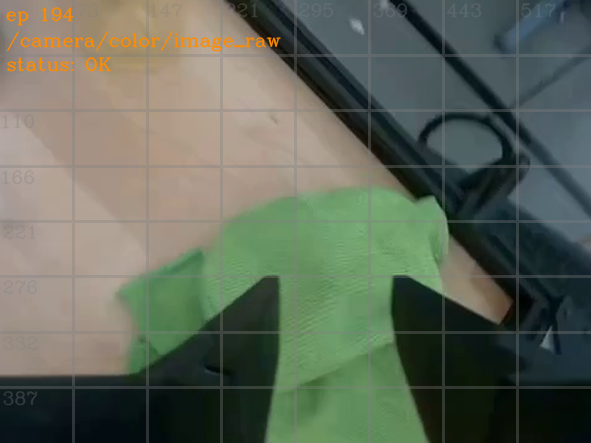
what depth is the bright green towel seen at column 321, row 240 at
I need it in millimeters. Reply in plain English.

The z-distance from the camera to the bright green towel seen at column 321, row 240 is 196 mm.

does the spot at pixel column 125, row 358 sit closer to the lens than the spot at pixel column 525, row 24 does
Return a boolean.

true

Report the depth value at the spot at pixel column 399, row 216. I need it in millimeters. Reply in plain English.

The estimated depth of the spot at pixel column 399, row 216 from the camera is 210 mm.

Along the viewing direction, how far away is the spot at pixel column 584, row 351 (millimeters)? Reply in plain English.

The spot at pixel column 584, row 351 has a depth from the camera of 287 mm.

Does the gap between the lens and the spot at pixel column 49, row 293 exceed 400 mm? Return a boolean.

false

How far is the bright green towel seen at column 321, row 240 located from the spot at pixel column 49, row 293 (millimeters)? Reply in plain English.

The direct distance between the bright green towel seen at column 321, row 240 and the spot at pixel column 49, row 293 works out to 148 mm.

